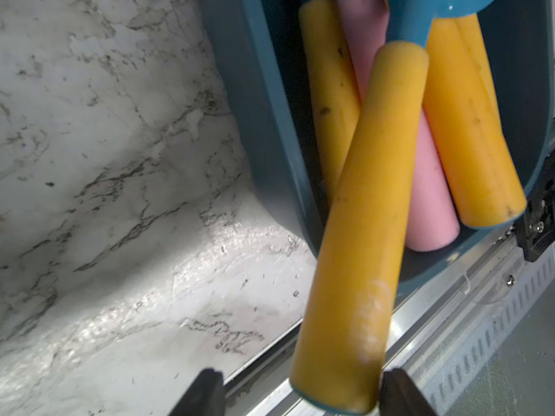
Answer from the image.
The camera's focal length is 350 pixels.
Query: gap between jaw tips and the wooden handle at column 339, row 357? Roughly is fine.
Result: approx. 1 inch
